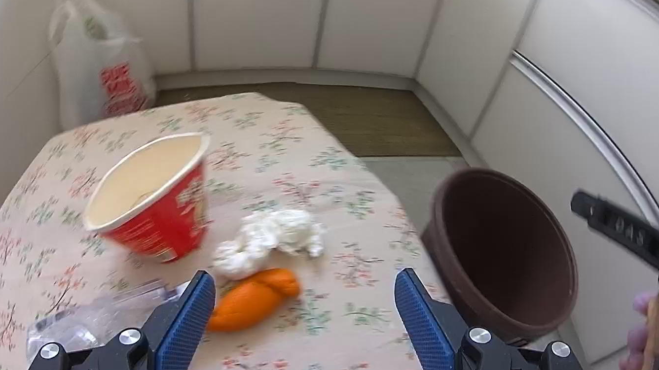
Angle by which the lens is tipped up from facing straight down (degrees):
45
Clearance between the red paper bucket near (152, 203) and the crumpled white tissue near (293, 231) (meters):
0.028
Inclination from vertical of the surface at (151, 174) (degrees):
62
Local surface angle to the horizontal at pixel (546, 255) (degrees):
85
